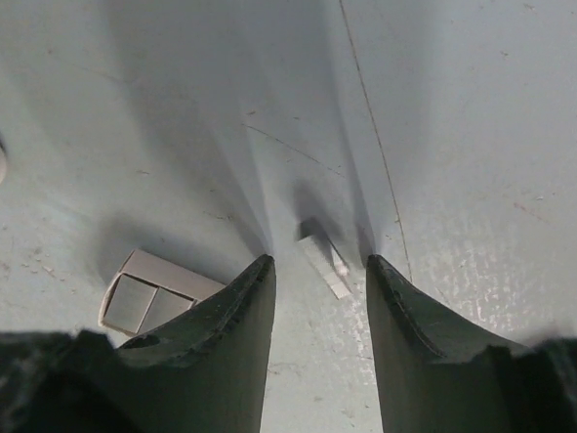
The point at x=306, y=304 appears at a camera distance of 161 mm.
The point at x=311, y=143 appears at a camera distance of 128 mm.
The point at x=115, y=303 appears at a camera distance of 151 mm.
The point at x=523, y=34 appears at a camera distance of 107 mm.
